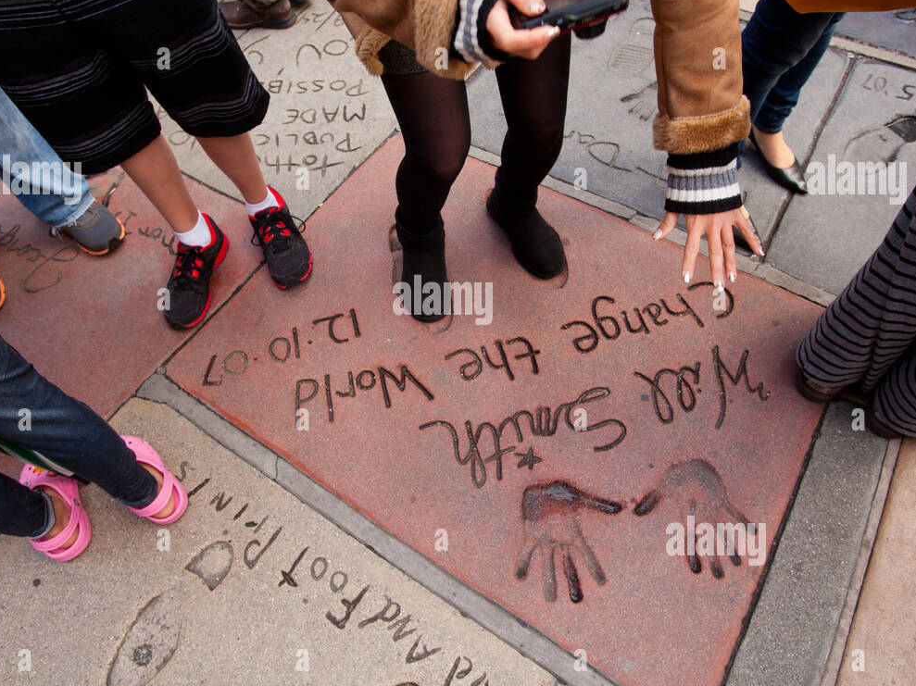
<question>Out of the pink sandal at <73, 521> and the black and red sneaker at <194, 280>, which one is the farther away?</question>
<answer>black and red sneaker</answer>
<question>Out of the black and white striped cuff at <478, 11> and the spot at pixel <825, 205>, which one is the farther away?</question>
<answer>spot at pixel <825, 205></answer>
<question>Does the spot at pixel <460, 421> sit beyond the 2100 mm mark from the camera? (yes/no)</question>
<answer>No.</answer>
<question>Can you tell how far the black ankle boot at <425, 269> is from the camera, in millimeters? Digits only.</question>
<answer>1410</answer>
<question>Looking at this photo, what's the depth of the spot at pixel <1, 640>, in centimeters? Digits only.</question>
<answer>117.2</answer>
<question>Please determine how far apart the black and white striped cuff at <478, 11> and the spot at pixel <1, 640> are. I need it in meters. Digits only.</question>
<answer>1.188</answer>
